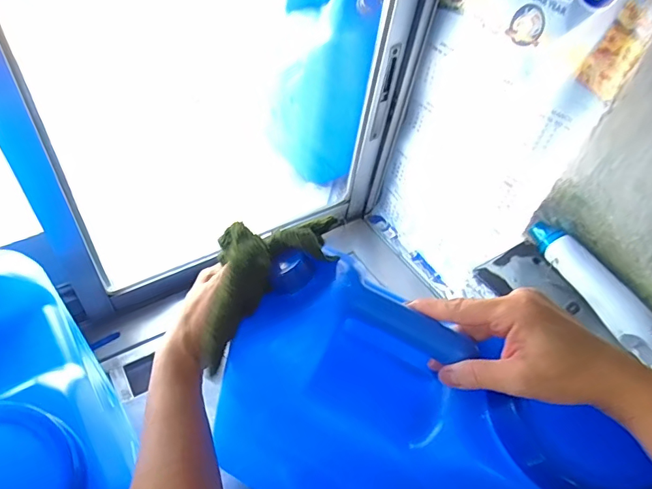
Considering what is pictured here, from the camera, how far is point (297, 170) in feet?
4.042

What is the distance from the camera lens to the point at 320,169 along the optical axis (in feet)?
3.971

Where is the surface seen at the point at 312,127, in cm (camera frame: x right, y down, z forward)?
(-4.1, -28.1, 112.6)

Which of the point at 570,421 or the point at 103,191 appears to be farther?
the point at 103,191

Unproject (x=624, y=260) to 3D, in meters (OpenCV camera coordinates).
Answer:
(0.378, 0.024, 0.646)

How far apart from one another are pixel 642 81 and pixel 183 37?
0.974m

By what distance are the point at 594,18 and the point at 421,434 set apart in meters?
0.551

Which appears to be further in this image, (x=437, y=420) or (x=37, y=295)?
(x=37, y=295)

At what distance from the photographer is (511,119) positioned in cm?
74.8

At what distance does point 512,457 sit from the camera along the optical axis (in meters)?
0.334

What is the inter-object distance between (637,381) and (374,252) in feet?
2.539

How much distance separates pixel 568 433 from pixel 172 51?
3.791 feet

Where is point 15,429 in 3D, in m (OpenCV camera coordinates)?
(-0.210, 0.126, 0.273)

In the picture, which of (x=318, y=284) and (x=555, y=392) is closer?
(x=555, y=392)

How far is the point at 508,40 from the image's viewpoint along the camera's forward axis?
0.719 m

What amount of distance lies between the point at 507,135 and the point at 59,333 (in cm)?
69.2

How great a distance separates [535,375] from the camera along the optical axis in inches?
12.48

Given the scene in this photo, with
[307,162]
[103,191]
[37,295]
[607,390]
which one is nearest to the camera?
[607,390]

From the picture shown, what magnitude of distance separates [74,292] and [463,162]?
739 millimetres

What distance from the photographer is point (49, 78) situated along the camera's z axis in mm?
961

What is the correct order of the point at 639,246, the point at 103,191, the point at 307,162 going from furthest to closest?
the point at 307,162 → the point at 103,191 → the point at 639,246

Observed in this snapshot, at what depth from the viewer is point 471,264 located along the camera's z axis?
0.933m

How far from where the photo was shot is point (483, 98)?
2.565 ft
